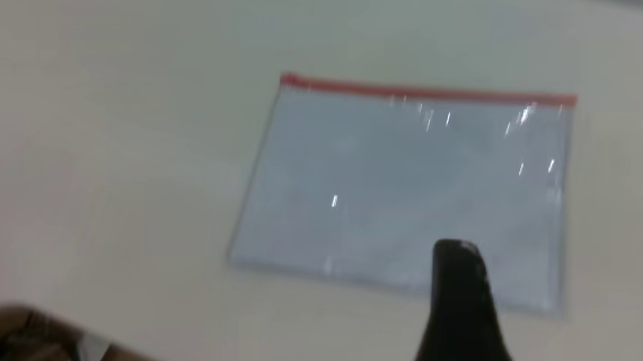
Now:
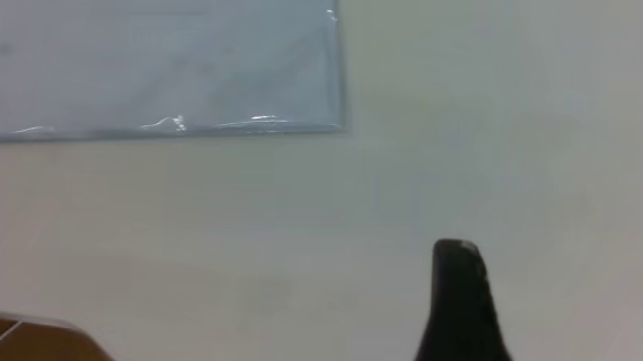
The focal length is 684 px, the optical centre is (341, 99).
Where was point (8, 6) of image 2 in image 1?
[304, 159]
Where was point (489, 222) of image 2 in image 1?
out of view
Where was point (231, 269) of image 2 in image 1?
out of view
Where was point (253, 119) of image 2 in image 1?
hidden
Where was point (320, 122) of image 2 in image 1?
[538, 305]
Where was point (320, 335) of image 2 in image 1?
out of view
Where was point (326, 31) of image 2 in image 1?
[552, 219]
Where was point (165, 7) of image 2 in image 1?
[419, 177]
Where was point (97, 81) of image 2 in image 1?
[362, 234]
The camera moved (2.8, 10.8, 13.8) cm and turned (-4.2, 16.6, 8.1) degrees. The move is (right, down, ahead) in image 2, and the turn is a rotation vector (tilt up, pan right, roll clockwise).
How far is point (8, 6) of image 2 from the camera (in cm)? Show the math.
Same point in image 1: (304, 159)
Lens distortion: small
Without the rotation = (304, 159) rotated by (4.2, -16.6, -8.1) degrees = (103, 130)
Parallax in y = 130 - 6 = 124 px
Pixels from centre = 130 - 99 = 31 px
Depth = (focal length * move down - pixels from centre * move ahead) / parallax = (684 * 10.8 - 31 * 13.8) / 124 = (7387.2 - 427.8) / 124 = 6959.4 / 124 = 56.1 cm
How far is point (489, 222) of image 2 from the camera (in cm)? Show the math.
Same point in image 1: out of view, so can't triangulate
Depth by eye ≈ 49.7 cm
